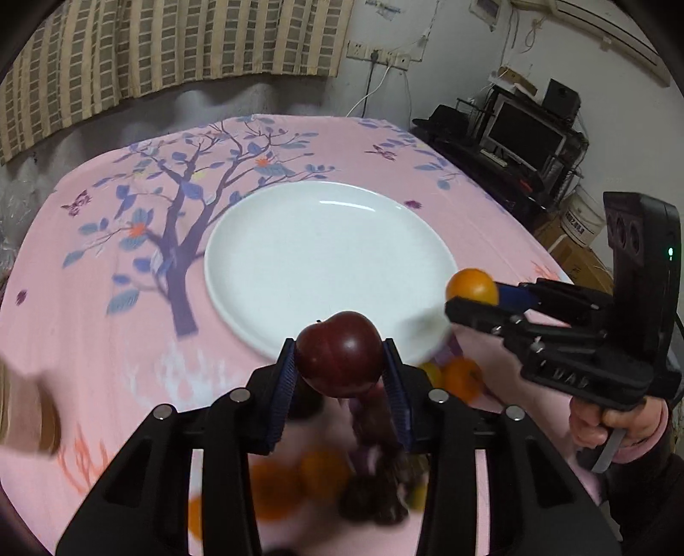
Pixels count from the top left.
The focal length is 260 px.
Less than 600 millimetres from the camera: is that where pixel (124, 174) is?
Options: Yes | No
Yes

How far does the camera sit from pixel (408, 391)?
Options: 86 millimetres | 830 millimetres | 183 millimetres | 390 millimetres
86 millimetres

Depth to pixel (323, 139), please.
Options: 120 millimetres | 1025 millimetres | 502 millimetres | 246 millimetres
502 millimetres

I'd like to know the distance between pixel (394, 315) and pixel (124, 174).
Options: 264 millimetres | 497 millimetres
497 millimetres

